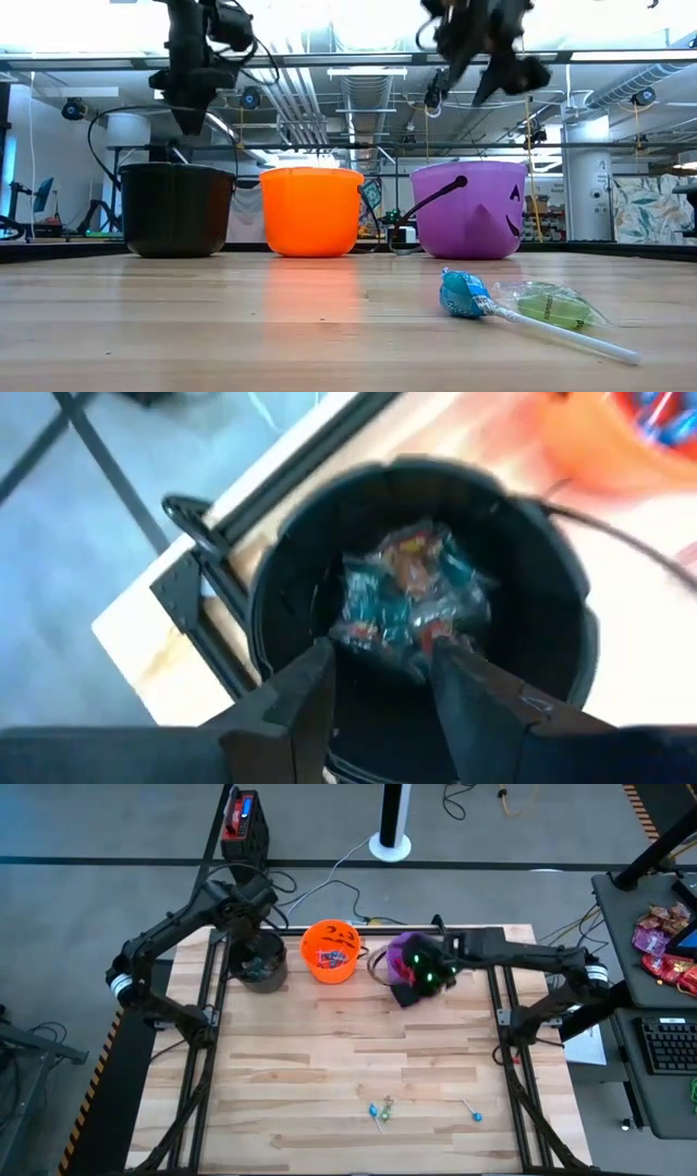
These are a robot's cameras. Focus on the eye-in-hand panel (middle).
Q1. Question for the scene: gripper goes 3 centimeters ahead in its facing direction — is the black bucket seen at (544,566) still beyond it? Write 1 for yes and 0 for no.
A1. 1

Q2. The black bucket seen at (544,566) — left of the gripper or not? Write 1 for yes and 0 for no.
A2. 0

